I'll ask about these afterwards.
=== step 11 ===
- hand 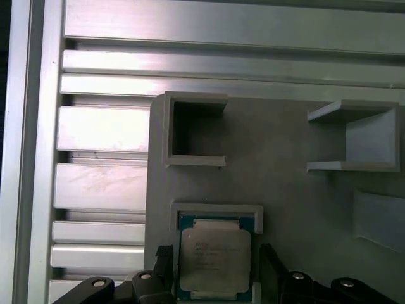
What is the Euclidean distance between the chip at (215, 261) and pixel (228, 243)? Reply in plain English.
About 1.3 cm, straight-line.
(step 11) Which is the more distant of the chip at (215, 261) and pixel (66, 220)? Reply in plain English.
Pixel (66, 220) is the more distant one.
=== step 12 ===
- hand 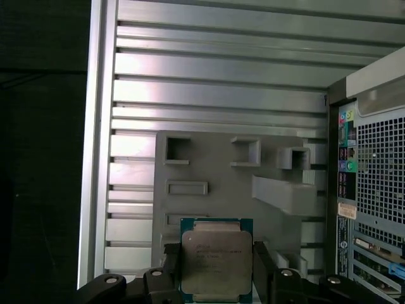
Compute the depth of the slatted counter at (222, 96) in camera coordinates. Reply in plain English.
Maybe 37.3 cm.
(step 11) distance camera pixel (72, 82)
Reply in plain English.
Roughly 17.5 cm from the viewpoint.
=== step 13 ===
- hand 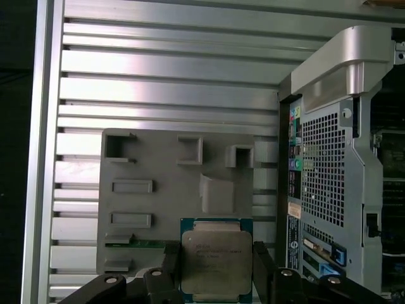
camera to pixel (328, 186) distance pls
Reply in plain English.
Depth: 26.1 cm.
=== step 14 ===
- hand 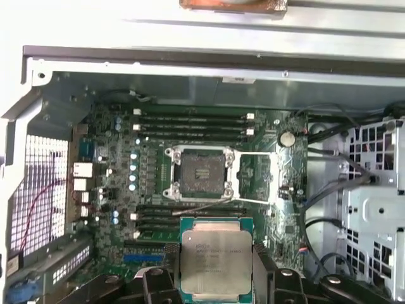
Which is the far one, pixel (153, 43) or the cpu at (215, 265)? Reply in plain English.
Pixel (153, 43) is the more distant one.
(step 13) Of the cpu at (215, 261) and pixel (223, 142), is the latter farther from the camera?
Yes.
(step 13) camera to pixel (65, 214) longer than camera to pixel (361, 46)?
Yes.
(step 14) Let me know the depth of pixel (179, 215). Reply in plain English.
33.4 cm or so.
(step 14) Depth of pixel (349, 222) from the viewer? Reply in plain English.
Approximately 26.1 cm.
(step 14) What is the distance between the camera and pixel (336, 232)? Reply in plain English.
35.4 cm.
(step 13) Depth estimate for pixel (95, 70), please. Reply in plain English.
Its depth is about 36.1 cm.
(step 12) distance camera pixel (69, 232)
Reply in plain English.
Depth: 115.7 cm.
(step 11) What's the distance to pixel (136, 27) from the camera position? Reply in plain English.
17.7 cm, roughly.
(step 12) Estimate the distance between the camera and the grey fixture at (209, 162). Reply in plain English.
Estimated at 36.2 cm.
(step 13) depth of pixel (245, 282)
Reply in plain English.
15.0 cm.
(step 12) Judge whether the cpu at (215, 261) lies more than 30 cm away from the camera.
No.
